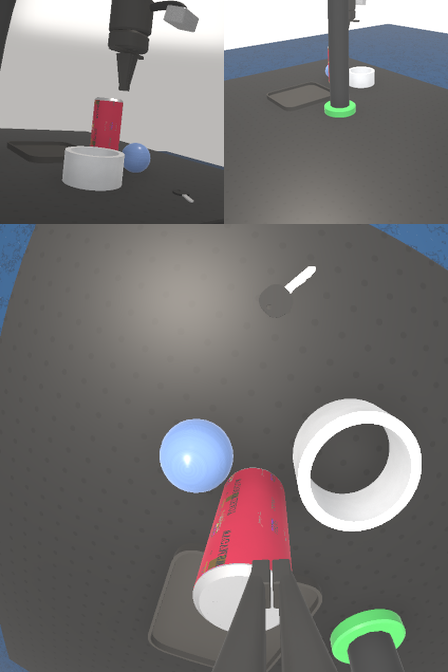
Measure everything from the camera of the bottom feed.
1. Left/right offset of the key @ (282, 295) with respect to the end effector?
right 0.011 meters
2. In a straight line, how far is the roll of tape @ (372, 496) from the fingertips?
about 0.159 meters
3. Does the end effector need a leftward or rightward shift to align with the can @ (242, 542)?
left
4. fingers to the ball @ (196, 455) how far
about 0.109 meters
5. What's the approach distance from the fingertips to the can @ (242, 542)?
about 0.038 meters
